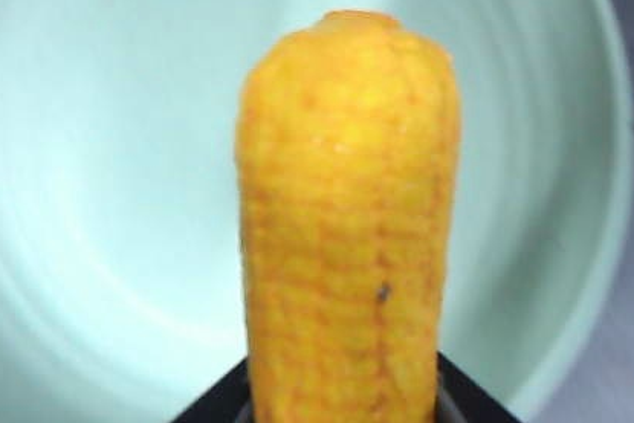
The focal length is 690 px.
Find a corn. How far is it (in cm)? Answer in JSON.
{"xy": [349, 287], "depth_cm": 9.1}
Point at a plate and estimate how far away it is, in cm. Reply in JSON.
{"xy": [75, 179], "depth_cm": 20.2}
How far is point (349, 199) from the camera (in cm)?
8.9
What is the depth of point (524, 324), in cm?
20.3
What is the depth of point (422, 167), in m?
0.09
